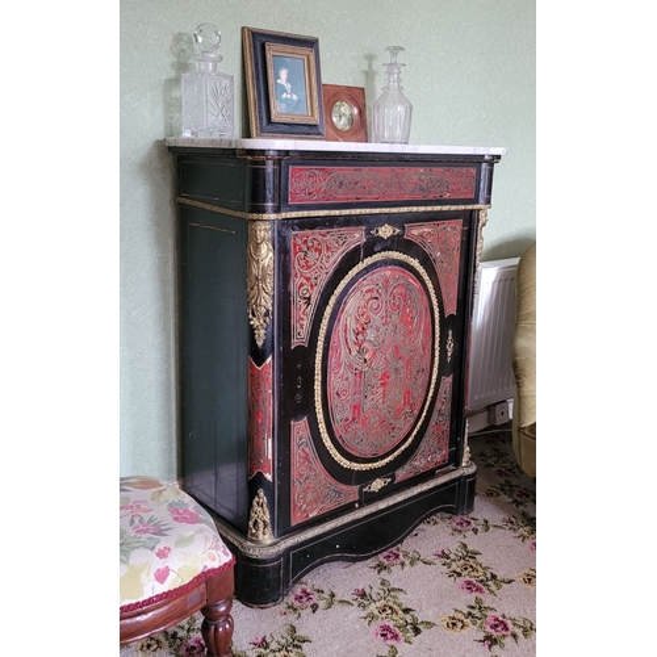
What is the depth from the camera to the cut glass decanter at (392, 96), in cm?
225.6
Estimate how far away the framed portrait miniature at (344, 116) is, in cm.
233.4
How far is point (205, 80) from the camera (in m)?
1.94
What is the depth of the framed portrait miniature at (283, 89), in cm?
211.1
